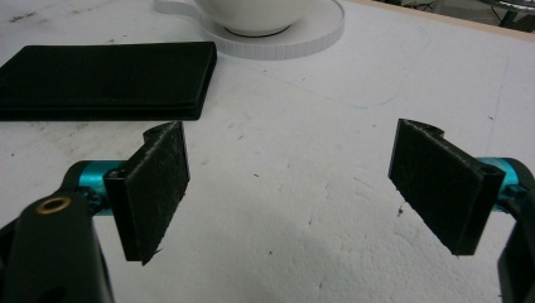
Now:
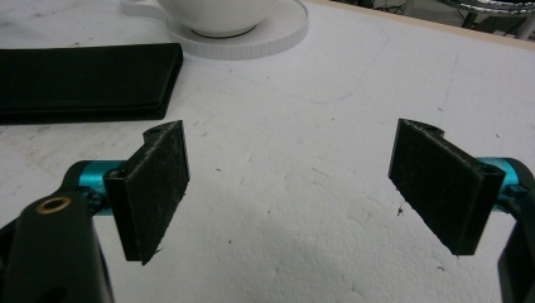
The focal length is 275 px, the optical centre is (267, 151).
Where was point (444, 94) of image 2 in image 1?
[495, 101]
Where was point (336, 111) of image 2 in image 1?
[377, 117]
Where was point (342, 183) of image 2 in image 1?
[387, 195]
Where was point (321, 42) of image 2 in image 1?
[358, 43]
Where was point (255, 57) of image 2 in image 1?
[290, 57]
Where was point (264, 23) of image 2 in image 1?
[300, 22]
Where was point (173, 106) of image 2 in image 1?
[208, 107]
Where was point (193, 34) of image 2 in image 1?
[227, 33]
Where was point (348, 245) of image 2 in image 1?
[396, 263]
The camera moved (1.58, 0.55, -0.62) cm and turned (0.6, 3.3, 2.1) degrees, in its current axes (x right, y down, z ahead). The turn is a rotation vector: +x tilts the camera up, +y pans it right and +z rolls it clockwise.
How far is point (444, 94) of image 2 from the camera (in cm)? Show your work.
Match in image 1: (495, 101)
Lens distortion: small
Corrected for the turn = (495, 101) rotated by (-0.6, -3.3, -2.1) degrees = (467, 98)
Parallax in x = 467 - 444 = 23 px
Pixels from centre = 467 - 267 = 200 px
Depth = (focal length * move right - pixels from centre * move ahead) / parallax = (275 * 1.58 - 200 * (-0.62)) / 23 = (434.5 - (-124)) / 23 = 558.5 / 23 = 24.3 cm
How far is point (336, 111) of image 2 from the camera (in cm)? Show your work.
Match in image 1: (377, 117)
Lens distortion: small
Corrected for the turn = (377, 117) rotated by (-0.6, -3.3, -2.1) degrees = (358, 117)
Parallax in x = 358 - 336 = 22 px
Pixels from centre = 358 - 267 = 91 px
Depth = (focal length * move right - pixels from centre * move ahead) / parallax = (275 * 1.58 - 91 * (-0.62)) / 22 = (434.5 - (-56.42)) / 22 = 490.92 / 22 = 22.3 cm
